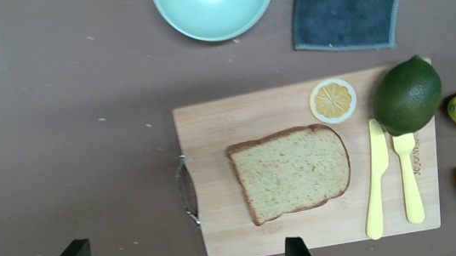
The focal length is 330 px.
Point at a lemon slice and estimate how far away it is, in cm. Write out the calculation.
Location: (333, 99)
Edge pixels: (310, 95), (355, 106)
Apparent size = sqrt((355 - 310)^2 + (106 - 95)^2) = 46 px
Actual size: about 5.9 cm
Depth = focal length * actual size / apparent size = 330 * 5.9 / 46 = 42.3 cm
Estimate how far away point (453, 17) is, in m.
0.404
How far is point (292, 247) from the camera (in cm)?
13.7
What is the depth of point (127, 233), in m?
0.492
